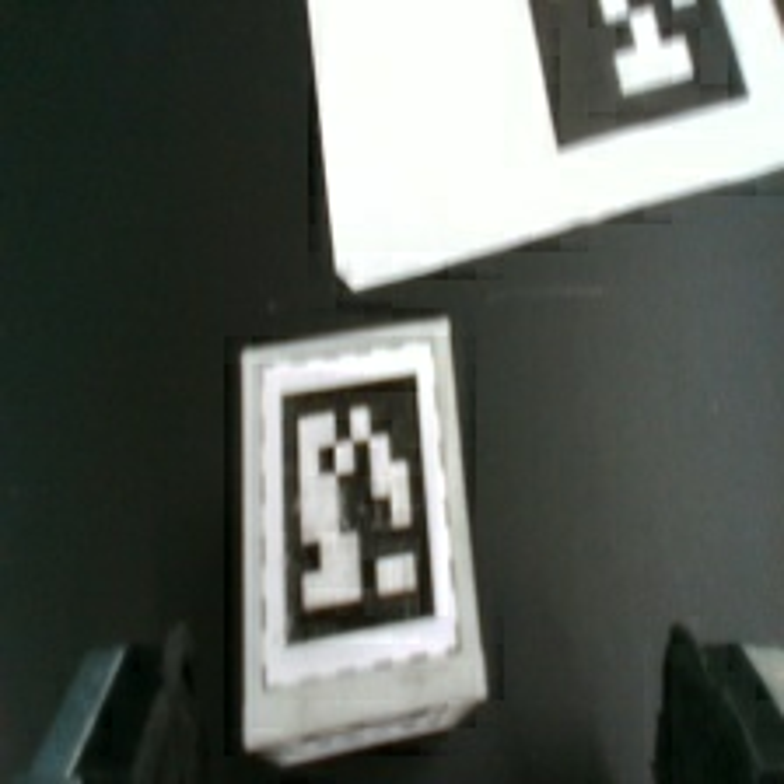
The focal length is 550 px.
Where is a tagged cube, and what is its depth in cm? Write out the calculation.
Position in the image: (362, 628)
Edge pixels: (247, 553), (467, 530)
Apparent size = √((467 - 247)² + (553 - 530)²) = 221 px
Physical size ≈ 2.9 cm
Distance = focal length · physical size / apparent size = 550 · 2.9 / 221 = 7.2 cm
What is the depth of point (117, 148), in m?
0.123
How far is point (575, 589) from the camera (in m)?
0.104
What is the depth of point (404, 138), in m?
0.126
